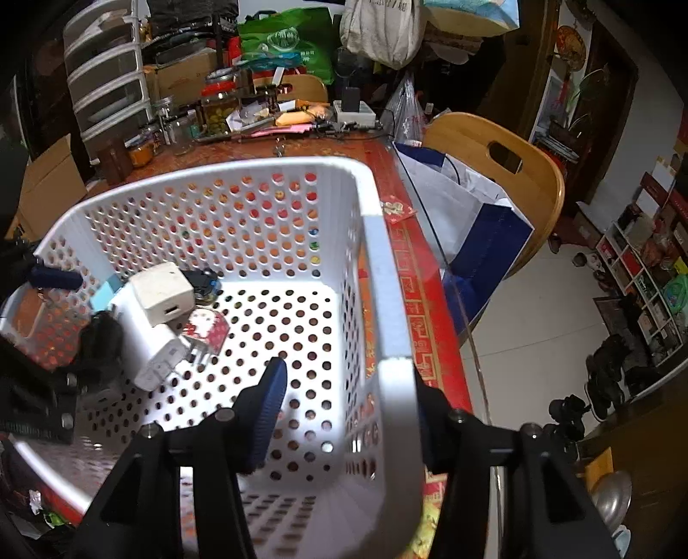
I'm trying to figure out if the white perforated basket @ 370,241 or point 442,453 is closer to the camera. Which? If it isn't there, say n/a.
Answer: point 442,453
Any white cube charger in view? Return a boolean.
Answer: true
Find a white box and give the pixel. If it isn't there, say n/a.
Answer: 146,344
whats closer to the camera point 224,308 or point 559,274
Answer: point 224,308
